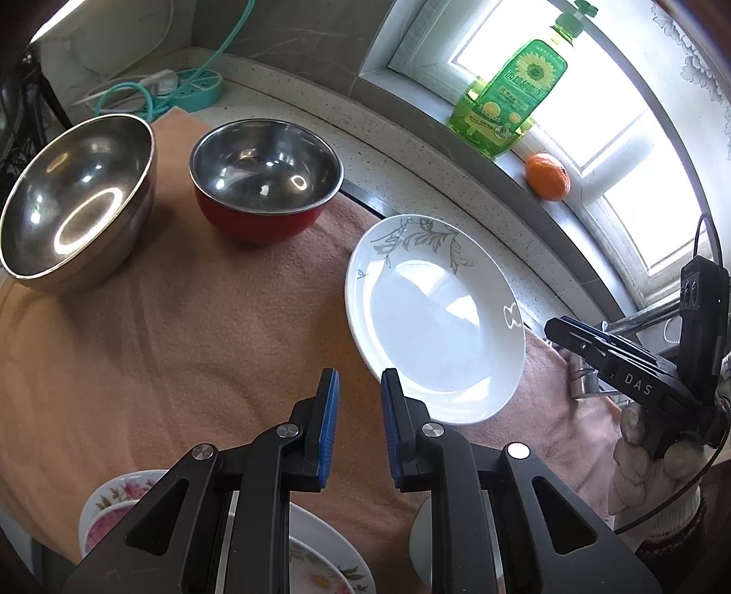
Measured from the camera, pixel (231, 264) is 7 inches away.
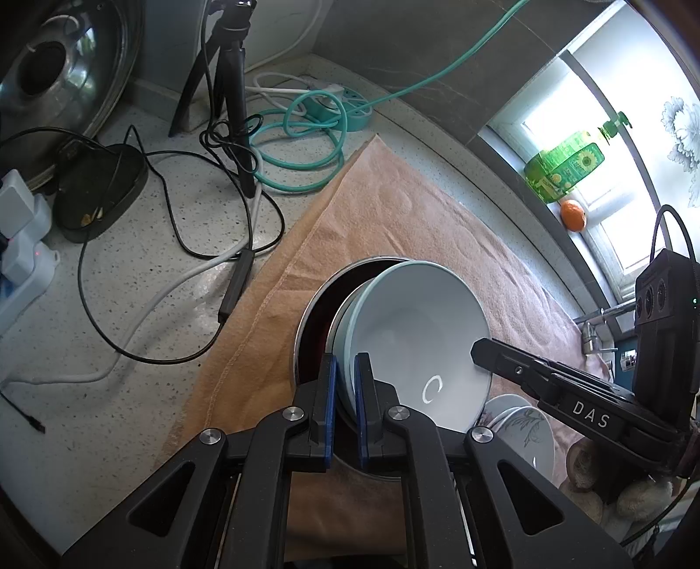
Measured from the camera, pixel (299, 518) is 6 inches away.
